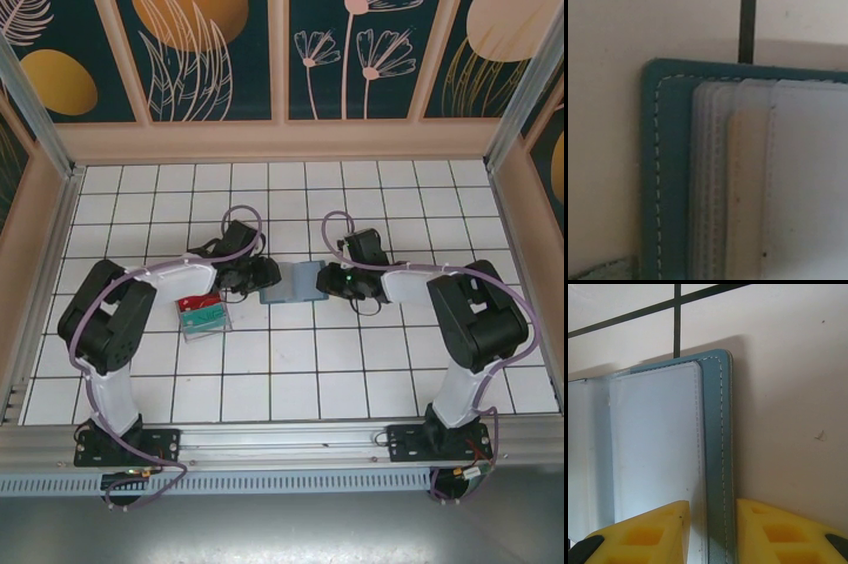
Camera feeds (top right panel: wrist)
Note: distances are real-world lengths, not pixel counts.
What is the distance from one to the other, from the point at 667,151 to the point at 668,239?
18 mm

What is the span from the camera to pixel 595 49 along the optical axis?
0.331ft

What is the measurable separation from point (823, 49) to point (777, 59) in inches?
0.52

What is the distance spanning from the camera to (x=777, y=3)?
114 mm

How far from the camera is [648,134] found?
101 millimetres

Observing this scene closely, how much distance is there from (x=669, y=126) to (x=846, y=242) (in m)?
0.049

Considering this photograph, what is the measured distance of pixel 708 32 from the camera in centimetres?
10.9

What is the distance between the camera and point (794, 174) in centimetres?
10.5

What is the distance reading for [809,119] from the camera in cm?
10.6

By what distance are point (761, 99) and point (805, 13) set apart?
3.0 cm

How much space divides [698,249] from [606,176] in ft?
0.080

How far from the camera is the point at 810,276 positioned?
0.108 metres

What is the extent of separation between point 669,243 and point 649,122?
25 millimetres

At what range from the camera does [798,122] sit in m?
0.105

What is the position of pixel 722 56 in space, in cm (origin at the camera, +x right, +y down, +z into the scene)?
(0.4, -1.9, 11.0)

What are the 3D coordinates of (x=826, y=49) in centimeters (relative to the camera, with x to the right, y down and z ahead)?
(3.0, -2.3, 11.9)

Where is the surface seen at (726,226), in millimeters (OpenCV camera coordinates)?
(4, 18, 102)

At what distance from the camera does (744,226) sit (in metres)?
0.102
